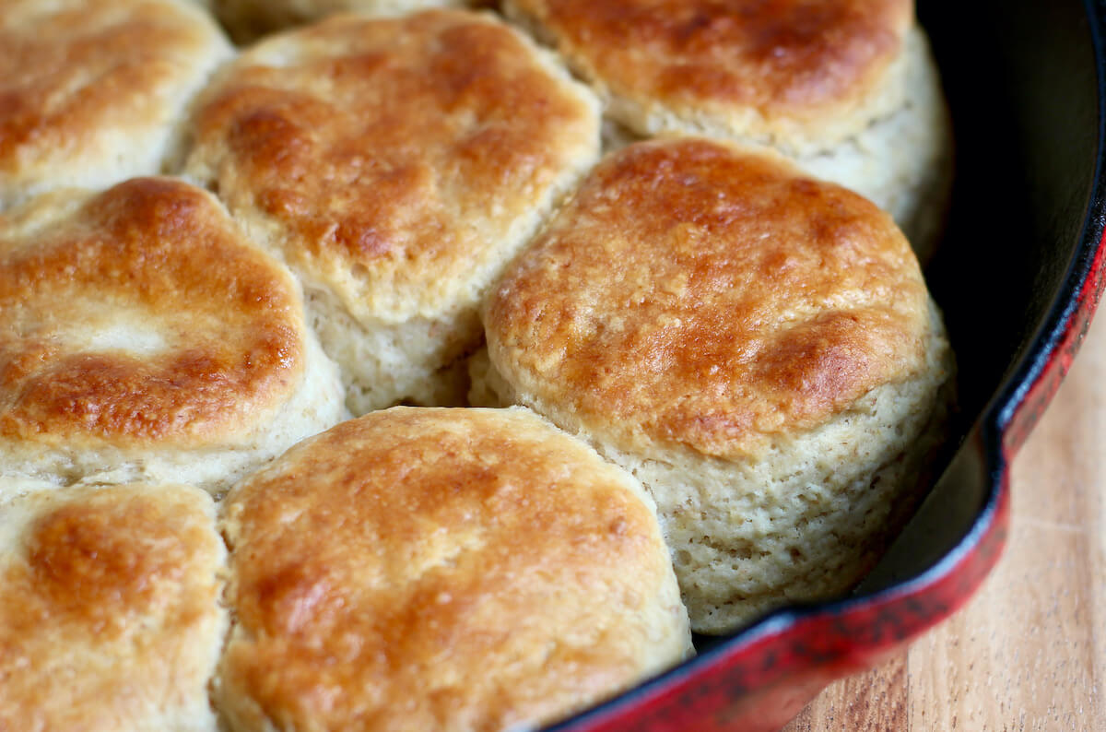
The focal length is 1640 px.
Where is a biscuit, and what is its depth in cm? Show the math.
Location: (731, 364)
Edges: (588, 178), (877, 553)
Size in pixels = sqrt((877 - 588)**2 + (553 - 178)**2) = 473 px
Actual size ~ 7.0 cm
Depth = focal length * actual size / size in pixels = 1640 * 7.0 / 473 = 24.3 cm
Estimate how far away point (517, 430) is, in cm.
23.6
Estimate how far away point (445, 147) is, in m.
0.271
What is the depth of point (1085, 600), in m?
0.266
